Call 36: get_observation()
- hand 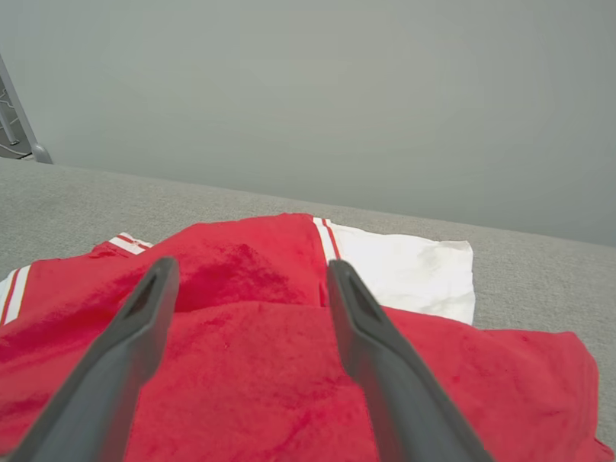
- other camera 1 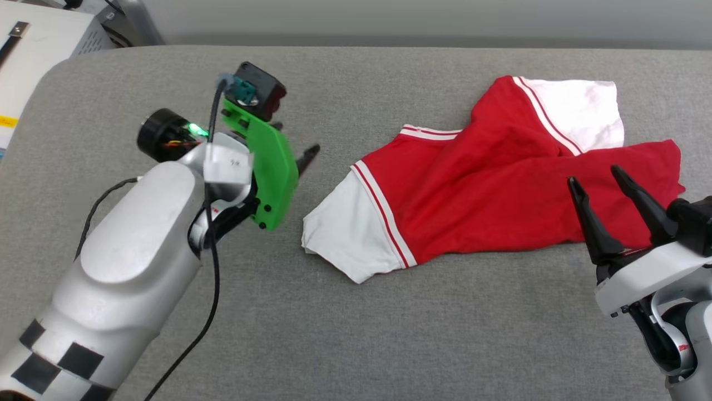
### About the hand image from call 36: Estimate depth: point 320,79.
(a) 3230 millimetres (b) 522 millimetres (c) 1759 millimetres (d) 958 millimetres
b

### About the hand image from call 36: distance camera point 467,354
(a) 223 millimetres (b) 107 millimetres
a

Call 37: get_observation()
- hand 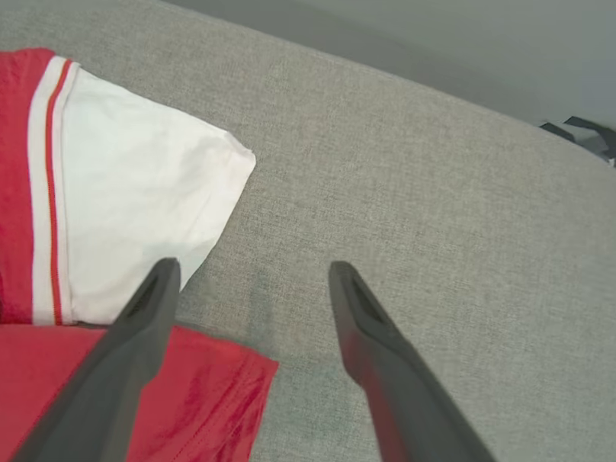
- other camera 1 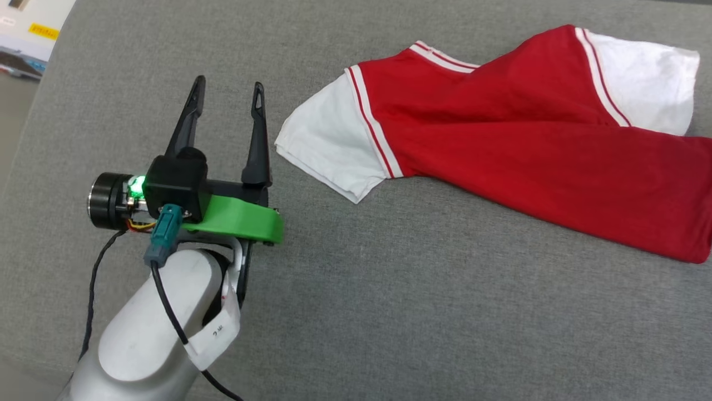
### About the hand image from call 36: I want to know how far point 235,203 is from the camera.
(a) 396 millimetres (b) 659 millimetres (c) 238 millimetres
a

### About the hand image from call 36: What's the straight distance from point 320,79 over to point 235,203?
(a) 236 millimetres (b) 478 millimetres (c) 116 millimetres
a

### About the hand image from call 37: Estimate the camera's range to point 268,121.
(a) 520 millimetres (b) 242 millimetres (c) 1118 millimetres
b

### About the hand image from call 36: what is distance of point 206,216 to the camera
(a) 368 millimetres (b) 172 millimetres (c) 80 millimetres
a

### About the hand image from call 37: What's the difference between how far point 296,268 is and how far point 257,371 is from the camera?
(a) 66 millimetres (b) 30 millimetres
b

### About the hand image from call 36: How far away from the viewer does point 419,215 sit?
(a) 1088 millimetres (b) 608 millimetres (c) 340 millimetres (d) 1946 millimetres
b

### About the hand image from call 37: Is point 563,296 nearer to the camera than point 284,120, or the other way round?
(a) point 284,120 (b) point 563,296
a

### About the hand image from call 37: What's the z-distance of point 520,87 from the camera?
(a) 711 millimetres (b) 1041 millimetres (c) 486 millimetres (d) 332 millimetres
c

